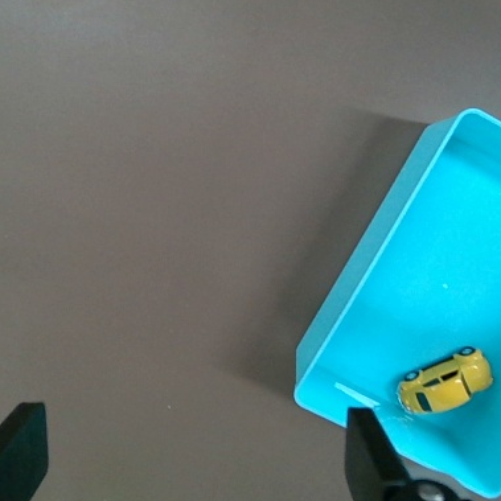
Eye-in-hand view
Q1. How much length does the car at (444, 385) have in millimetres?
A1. 103 millimeters

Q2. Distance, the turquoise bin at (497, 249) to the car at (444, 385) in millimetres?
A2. 161 millimeters

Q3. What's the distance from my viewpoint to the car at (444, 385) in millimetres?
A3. 552 millimeters

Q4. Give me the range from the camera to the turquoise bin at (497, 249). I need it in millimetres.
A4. 563 millimeters

